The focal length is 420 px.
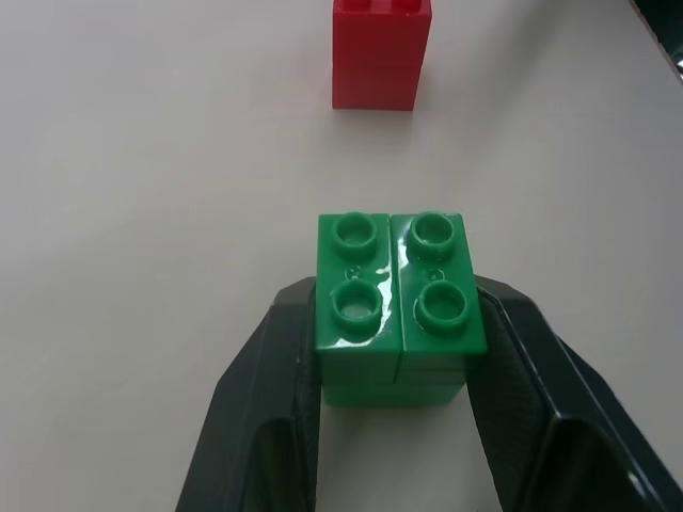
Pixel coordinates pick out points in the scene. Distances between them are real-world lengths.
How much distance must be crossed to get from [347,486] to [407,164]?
9.7 centimetres

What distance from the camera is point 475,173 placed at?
13.8 centimetres

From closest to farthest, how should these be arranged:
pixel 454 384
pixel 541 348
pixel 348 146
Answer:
pixel 541 348 → pixel 454 384 → pixel 348 146

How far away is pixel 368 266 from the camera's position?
0.083 m

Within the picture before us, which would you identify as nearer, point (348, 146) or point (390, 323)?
point (390, 323)

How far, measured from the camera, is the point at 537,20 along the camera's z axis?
0.583 feet

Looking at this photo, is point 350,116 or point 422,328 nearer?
point 422,328

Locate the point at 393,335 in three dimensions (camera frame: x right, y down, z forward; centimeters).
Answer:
(0.9, 1.4, 7.5)

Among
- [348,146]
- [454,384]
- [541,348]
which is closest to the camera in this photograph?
[541,348]

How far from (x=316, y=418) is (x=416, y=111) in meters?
0.117

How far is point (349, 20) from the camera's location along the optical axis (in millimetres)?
129

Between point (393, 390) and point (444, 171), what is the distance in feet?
0.257

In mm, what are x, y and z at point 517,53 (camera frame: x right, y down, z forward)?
(70, -82, 167)

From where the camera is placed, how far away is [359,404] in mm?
93

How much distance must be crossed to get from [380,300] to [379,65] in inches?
3.89

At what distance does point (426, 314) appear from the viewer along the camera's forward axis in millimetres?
74

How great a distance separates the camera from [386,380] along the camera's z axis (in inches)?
3.47

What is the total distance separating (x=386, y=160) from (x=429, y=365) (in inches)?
3.23

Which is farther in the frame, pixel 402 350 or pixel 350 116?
pixel 350 116

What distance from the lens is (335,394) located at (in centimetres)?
9.1

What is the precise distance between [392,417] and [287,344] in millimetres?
40

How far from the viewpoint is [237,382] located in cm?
6.3

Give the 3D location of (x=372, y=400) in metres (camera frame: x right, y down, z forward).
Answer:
(0.007, 0.031, 0.092)
